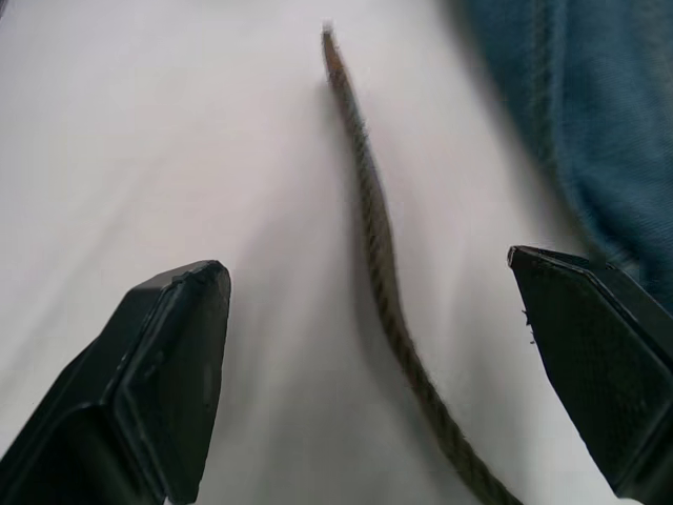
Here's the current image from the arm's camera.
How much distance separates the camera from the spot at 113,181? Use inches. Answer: 6.4 inches
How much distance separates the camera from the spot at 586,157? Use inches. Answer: 5.3 inches
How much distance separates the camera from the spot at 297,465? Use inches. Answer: 4.2 inches
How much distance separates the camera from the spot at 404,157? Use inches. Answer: 6.0 inches
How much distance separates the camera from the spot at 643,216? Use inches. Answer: 4.7 inches
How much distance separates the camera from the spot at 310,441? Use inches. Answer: 4.4 inches
